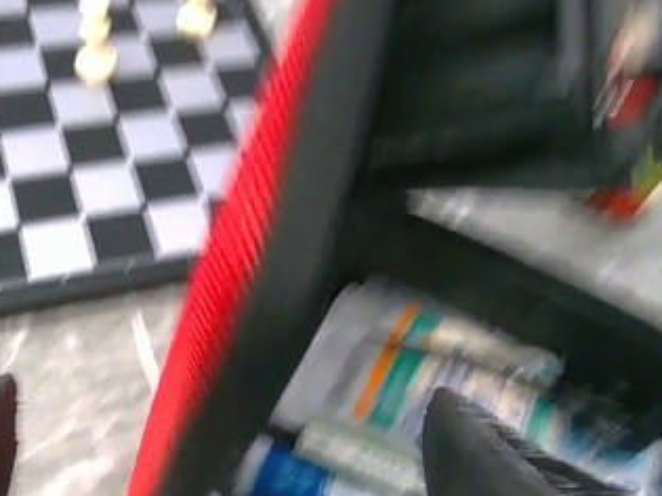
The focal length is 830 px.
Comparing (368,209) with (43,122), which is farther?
(43,122)

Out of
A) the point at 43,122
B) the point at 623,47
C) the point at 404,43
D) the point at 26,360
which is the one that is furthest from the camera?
the point at 43,122

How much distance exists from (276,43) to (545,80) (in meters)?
0.404

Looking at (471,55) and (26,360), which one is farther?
(26,360)

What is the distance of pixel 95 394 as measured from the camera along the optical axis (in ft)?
1.368

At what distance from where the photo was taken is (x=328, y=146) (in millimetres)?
132

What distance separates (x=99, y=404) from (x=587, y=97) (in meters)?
0.302

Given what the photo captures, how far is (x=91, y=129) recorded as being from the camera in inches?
19.50

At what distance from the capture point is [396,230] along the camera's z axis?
43.0 cm

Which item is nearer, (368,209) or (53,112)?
(368,209)

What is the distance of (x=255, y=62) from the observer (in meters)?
0.562

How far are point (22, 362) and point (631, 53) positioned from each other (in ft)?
1.103

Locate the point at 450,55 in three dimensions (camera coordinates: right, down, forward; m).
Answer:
(0.030, -0.049, 0.217)

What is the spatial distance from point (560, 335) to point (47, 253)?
277 mm

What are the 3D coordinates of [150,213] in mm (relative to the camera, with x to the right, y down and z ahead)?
(-104, -20, 468)

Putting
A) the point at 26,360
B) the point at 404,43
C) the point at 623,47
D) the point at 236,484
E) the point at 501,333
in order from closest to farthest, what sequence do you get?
the point at 623,47
the point at 404,43
the point at 236,484
the point at 26,360
the point at 501,333

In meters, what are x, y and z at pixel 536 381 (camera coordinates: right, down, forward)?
(0.105, 0.069, 0.433)

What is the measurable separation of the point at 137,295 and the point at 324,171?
34.5 centimetres

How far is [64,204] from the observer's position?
1.504 ft

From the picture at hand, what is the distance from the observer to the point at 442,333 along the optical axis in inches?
17.70

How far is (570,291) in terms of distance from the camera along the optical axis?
42.1 centimetres

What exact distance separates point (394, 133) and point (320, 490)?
0.210m

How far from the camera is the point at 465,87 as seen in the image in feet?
0.700
